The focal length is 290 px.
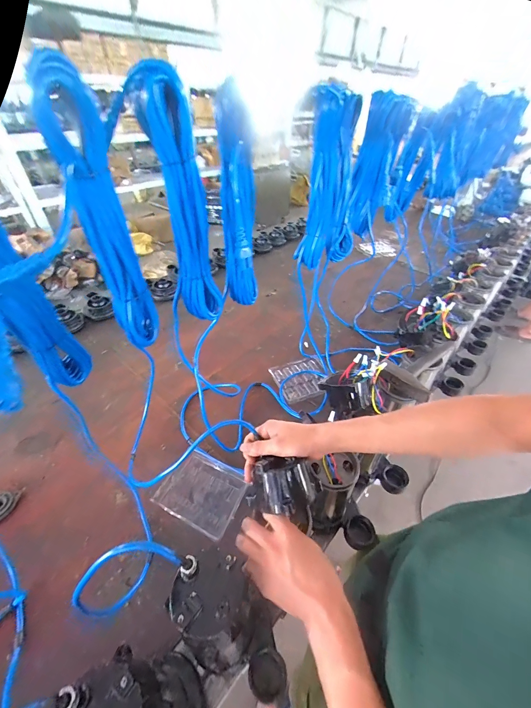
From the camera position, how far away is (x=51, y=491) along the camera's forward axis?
25.58 inches

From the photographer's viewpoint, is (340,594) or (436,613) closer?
(436,613)

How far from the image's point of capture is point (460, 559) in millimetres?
298

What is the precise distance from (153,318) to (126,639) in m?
0.527

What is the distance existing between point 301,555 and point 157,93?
0.570 metres

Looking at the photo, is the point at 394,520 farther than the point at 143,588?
Yes

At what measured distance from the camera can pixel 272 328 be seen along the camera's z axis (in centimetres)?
114.5

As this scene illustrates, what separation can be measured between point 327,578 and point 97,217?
1.691 feet

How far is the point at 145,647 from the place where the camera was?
0.469 metres

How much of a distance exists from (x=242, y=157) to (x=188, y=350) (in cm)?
76.3

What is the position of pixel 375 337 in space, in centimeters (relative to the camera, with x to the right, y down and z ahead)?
(40.9, -6.2, 106.9)

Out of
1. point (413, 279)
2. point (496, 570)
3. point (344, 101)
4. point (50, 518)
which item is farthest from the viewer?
point (413, 279)

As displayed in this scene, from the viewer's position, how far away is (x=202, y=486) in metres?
0.655

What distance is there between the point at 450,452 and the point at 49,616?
69.7 cm

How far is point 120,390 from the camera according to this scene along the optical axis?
0.838 m

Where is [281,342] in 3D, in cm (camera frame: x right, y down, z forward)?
(6.1, -4.2, 108.8)

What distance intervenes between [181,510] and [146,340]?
38.6 centimetres

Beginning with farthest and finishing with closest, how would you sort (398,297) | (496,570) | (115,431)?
(398,297), (115,431), (496,570)

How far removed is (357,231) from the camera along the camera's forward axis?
0.990 m

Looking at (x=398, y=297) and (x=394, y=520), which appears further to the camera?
(x=398, y=297)

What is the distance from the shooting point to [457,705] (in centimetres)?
22.4

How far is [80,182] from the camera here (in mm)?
318

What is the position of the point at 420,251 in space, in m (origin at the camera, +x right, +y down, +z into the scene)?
(0.923, -0.610, 1.712)
